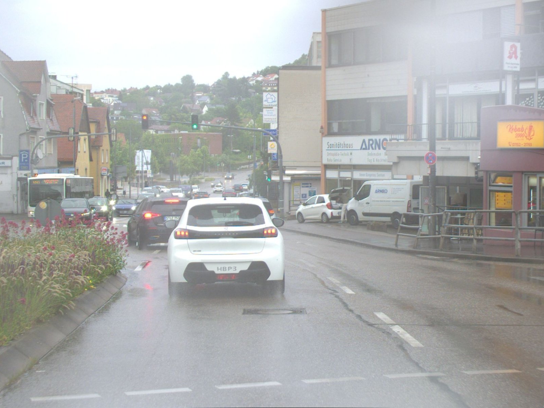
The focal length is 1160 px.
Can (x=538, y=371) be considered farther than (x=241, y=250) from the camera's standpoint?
No

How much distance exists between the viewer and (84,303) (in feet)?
45.5

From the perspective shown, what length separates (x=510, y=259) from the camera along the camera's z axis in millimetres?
25627

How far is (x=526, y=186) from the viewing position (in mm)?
29832

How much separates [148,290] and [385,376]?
31.6 ft

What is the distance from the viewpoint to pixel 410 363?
34.5ft

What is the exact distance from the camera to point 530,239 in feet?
83.4

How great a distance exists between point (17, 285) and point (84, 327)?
1094 millimetres

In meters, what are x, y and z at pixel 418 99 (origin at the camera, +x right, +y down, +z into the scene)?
(7.31, -5.17, 58.14)

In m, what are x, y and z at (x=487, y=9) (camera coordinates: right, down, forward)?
(9.98, -8.96, 53.93)

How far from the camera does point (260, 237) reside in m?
16.0

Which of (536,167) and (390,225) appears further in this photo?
(390,225)

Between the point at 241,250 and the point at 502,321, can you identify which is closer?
the point at 502,321

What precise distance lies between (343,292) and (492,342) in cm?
625

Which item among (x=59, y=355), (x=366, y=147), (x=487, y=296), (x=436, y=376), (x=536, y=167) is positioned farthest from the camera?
(x=366, y=147)

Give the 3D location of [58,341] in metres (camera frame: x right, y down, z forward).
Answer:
(-2.15, 1.38, 11.77)

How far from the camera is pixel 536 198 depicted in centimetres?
2965

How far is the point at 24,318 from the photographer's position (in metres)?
11.3

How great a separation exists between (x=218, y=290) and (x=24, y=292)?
4013mm

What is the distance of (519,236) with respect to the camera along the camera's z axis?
30075 mm

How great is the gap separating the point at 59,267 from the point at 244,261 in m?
3.10

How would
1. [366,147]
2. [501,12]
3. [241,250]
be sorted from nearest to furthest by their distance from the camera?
[241,250], [501,12], [366,147]

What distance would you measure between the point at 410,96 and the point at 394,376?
50.0 metres
